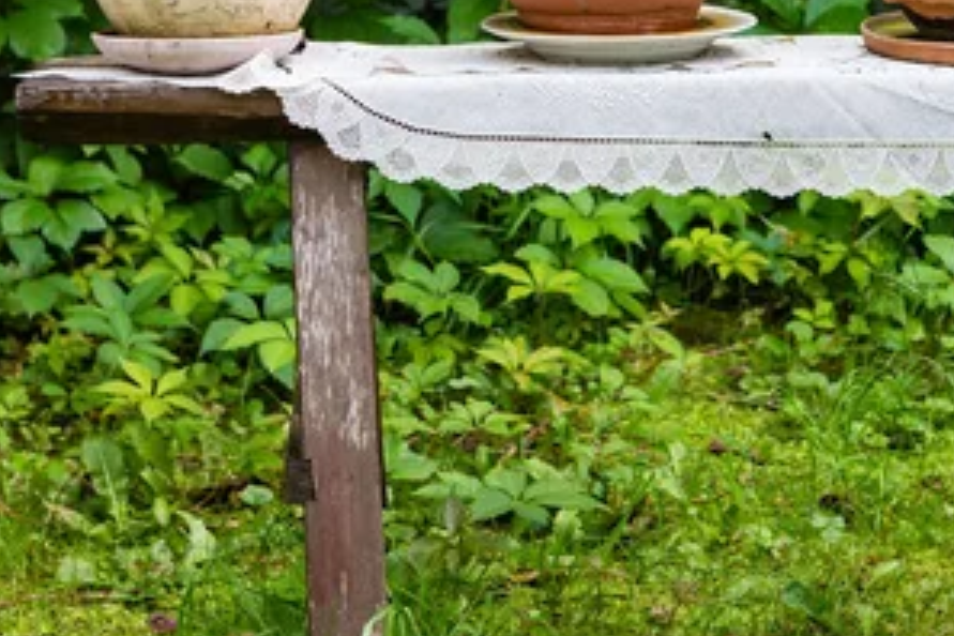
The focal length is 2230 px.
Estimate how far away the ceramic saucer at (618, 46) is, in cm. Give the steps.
Edge pixels: (481, 29), (758, 20)
True span ≈ 30.1 cm
Apparent span = √((758 - 481)² + (29 - 20)²) = 277 px
Depth = focal length × true span / apparent span = 2230 × 30.1 / 277 = 242.3 cm
